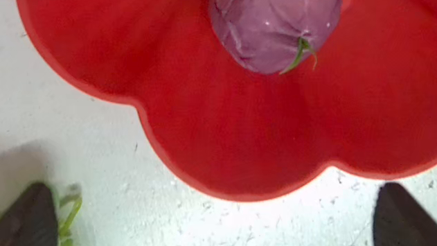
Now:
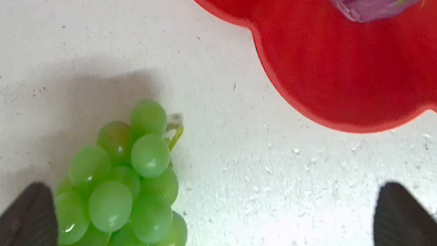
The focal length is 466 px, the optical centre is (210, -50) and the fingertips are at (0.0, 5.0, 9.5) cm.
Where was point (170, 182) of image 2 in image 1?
out of view
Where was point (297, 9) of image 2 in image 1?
[192, 69]
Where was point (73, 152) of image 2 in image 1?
out of view
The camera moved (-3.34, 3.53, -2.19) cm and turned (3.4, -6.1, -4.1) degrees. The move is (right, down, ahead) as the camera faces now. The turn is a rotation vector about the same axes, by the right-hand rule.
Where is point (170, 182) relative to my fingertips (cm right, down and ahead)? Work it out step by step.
In image 1: out of view, so can't triangulate
Depth by eye ≈ 22.1 cm
Right of the camera ≈ -1.9 cm
Down from the camera ≈ 10.3 cm
From the fingertips = (right, down, depth) - fingertips = (-1.9, 10.3, 22.1) - (0.0, 5.0, 9.5) = (-1.9, 5.3, 12.6) cm
Between the fingers? no
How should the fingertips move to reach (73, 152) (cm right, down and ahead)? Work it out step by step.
In image 1: out of view, so can't triangulate
Depth by eye ≈ 25.0 cm
Right of the camera ≈ -7.3 cm
Down from the camera ≈ 10.2 cm
From the fingertips = (right, down, depth) - fingertips = (-7.3, 10.2, 25.0) - (0.0, 5.0, 9.5) = (-7.3, 5.2, 15.5) cm
Between the fingers? no
